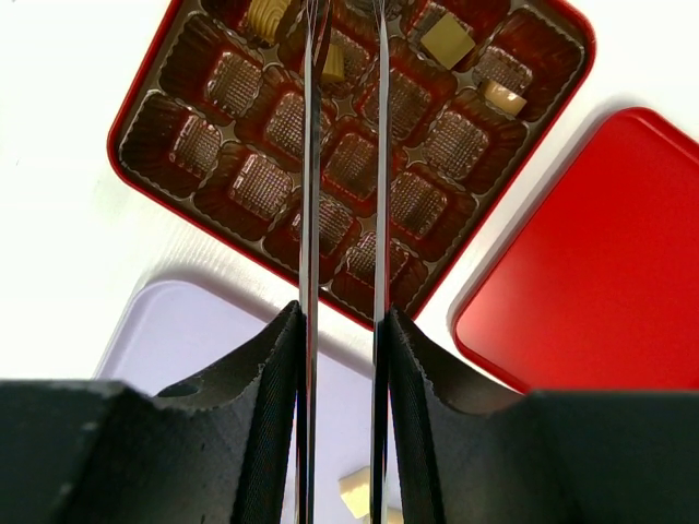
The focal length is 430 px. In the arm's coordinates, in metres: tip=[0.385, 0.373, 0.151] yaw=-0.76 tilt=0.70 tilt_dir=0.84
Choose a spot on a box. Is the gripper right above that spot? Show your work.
Box: pixel (180, 142)
Going straight down, the gripper lands at: (351, 255)
Offset right in the image: about -0.104 m
Offset up in the image: about 0.069 m
Image right, in the arm's axes = (cos(yaw), sin(yaw)) = (cos(-0.76), sin(-0.76)) = (0.725, -0.689)
Image up, in the arm's axes = (-sin(yaw), cos(yaw)) = (0.689, 0.725)
Move = offset right * image right + offset up * image up = -0.104 * (0.725, -0.689) + 0.069 * (0.689, 0.725) = (-0.028, 0.122) m
New position = tip + move = (0.385, 0.373) + (-0.028, 0.122) = (0.357, 0.495) m
Length of the move = sqrt((-0.028)^2 + 0.122^2) = 0.125 m
Lined up (within 0.02 m)? 0.125 >= 0.02, so no
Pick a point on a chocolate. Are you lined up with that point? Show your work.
Chocolate: pixel (331, 61)
Going straight down, the gripper lands at: (351, 255)
Offset right in the image: about -0.012 m
Offset up in the image: about 0.111 m
Image right, in the arm's axes = (cos(yaw), sin(yaw)) = (cos(-0.76), sin(-0.76)) = (0.725, -0.689)
Image up, in the arm's axes = (-sin(yaw), cos(yaw)) = (0.689, 0.725)
Move = offset right * image right + offset up * image up = -0.012 * (0.725, -0.689) + 0.111 * (0.689, 0.725) = (0.068, 0.089) m
New position = tip + move = (0.385, 0.373) + (0.068, 0.089) = (0.453, 0.462) m
Length of the move = sqrt(0.068^2 + 0.089^2) = 0.112 m
Lined up (within 0.02 m)? 0.112 >= 0.02, so no
